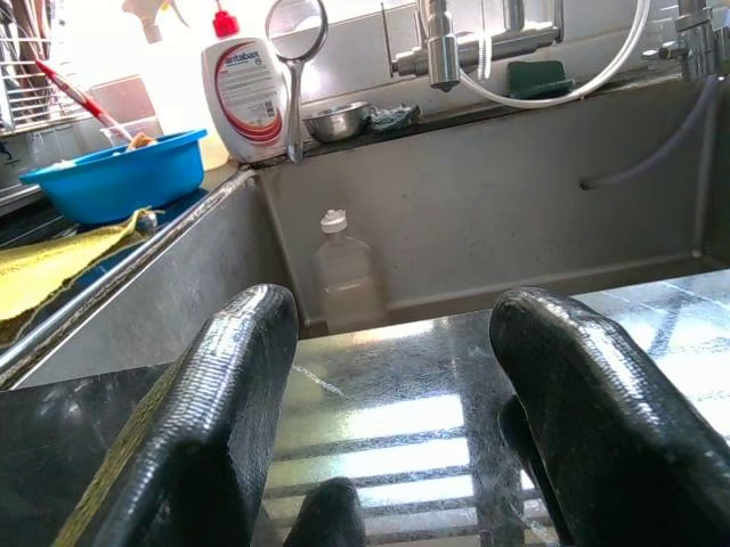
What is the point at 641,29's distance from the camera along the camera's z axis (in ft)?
1.620

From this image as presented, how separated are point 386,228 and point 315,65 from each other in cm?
20.8

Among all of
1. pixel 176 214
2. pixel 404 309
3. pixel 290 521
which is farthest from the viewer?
pixel 404 309

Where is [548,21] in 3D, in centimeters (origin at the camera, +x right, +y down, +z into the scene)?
(19.1, -26.8, 49.2)

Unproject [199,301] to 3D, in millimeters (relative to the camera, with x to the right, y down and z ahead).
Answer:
(-132, 24, 355)

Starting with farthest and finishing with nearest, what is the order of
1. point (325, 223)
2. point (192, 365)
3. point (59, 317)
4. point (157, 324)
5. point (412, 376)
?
point (325, 223)
point (157, 324)
point (59, 317)
point (412, 376)
point (192, 365)

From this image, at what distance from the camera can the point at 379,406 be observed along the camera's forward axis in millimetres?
112

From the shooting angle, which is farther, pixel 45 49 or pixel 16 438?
pixel 45 49

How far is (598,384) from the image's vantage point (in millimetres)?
63

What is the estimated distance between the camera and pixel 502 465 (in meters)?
0.090

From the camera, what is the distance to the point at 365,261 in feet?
1.723

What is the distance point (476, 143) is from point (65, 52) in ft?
1.603

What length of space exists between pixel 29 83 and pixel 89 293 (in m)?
0.354

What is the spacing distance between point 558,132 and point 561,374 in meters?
0.508

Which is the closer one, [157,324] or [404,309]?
[157,324]

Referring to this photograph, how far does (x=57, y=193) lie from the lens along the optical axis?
388 millimetres

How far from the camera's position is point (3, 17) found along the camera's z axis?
1.497 feet

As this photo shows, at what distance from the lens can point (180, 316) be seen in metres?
0.327

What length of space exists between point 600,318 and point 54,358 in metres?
0.237

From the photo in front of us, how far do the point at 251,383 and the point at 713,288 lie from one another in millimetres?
128

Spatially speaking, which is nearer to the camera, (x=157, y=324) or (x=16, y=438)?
(x=16, y=438)

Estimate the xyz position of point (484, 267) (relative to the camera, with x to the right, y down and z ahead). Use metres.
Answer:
(0.145, -0.005, 0.585)

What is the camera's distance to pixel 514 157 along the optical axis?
0.529 meters
